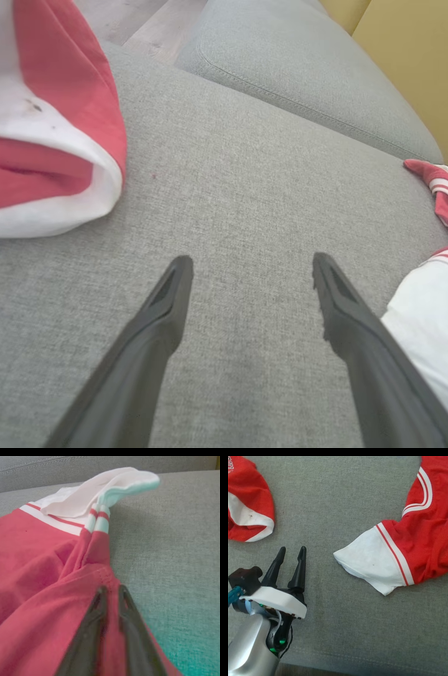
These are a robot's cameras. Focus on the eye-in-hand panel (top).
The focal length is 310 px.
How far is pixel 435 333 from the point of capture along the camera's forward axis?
0.480 feet

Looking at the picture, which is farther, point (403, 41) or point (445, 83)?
point (403, 41)

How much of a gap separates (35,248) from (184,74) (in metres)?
0.24

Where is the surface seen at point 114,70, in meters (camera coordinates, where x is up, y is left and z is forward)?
(0.127, 0.090, 0.263)

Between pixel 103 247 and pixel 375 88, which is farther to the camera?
pixel 375 88

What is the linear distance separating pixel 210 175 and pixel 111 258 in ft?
0.28

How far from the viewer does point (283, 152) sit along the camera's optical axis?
0.25 metres

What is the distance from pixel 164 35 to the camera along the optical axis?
1.43m

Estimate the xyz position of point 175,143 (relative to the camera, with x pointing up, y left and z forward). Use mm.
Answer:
(54, 32, 209)

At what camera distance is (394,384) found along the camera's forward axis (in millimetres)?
56

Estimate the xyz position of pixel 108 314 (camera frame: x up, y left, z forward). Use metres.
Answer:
(-0.036, 0.045, 0.122)

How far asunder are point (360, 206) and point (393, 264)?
0.176ft

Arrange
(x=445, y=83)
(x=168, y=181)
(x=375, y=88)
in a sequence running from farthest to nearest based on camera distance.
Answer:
1. (x=445, y=83)
2. (x=375, y=88)
3. (x=168, y=181)

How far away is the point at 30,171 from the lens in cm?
12.7

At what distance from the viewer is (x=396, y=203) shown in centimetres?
25.5

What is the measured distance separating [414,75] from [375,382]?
1.02 m

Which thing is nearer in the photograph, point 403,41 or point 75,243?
point 75,243

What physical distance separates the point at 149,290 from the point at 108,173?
5.2cm

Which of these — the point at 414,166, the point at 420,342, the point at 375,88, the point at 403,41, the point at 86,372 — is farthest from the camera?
the point at 403,41

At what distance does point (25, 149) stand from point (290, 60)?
1.730 feet

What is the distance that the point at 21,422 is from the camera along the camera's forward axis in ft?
0.31

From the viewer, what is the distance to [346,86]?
555 millimetres

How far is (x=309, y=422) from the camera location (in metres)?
0.12
